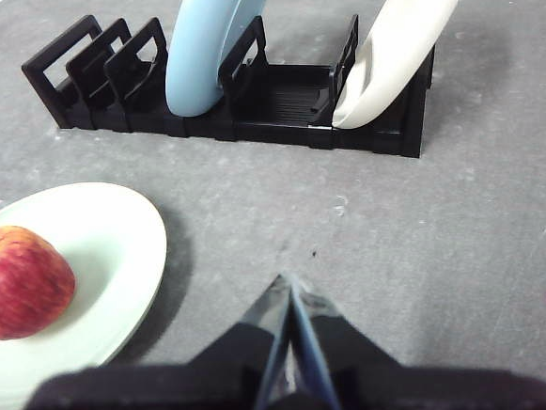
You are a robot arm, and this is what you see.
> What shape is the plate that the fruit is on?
The plate is round.
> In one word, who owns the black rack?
Unknown
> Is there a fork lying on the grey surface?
No, there isn't.
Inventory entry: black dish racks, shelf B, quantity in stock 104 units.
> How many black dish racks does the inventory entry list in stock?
The entry lists 104 units in stock.
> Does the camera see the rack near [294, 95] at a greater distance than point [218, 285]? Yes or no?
Yes
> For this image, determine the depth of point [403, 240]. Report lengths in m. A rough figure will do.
That's 0.31 metres.
